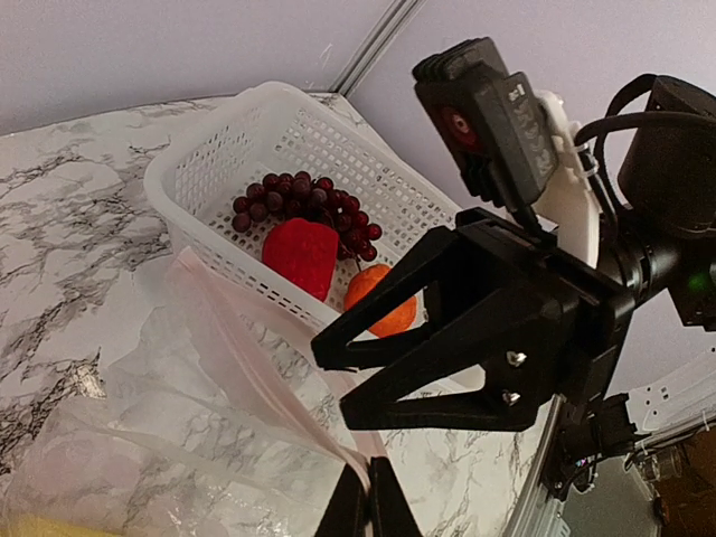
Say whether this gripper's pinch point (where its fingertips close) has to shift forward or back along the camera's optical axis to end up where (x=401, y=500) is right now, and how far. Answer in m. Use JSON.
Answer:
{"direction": "back", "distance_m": 0.023}

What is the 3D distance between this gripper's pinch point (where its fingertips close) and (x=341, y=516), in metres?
0.03

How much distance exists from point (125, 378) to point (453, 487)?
0.35 meters

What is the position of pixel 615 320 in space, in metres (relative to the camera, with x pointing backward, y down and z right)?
(-0.105, 0.015, 0.082)

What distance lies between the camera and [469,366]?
11.6 centimetres

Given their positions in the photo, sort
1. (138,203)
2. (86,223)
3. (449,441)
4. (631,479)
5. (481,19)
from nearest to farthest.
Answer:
1. (86,223)
2. (138,203)
3. (449,441)
4. (481,19)
5. (631,479)

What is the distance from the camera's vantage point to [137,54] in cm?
34.3

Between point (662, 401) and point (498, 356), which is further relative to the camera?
point (662, 401)

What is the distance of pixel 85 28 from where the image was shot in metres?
0.26

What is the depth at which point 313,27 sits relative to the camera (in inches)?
20.55

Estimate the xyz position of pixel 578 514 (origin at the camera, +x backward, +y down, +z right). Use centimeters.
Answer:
(-45.2, 37.9, 34.1)

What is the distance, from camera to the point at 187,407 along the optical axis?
26.7 cm

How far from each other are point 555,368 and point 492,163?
75mm

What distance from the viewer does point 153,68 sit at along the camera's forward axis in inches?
15.01

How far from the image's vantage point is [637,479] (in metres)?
0.62

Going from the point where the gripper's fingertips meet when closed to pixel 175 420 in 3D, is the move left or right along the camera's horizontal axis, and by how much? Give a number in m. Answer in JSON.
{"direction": "left", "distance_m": 0.150}

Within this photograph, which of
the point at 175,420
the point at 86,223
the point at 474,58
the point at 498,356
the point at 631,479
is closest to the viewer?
the point at 474,58

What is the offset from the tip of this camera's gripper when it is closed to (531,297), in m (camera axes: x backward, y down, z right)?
(-0.020, -0.046, 0.053)

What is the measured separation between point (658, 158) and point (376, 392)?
15.4cm

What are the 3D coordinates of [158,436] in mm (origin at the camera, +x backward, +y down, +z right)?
(-241, 123, -158)

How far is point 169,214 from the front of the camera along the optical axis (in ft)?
0.76

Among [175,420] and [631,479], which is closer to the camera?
[175,420]

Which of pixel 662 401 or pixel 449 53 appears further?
pixel 662 401

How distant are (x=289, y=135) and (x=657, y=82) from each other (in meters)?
0.40

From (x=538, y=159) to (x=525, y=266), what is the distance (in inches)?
1.57

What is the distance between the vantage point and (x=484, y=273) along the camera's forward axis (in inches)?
5.88

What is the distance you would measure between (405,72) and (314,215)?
44.3 centimetres
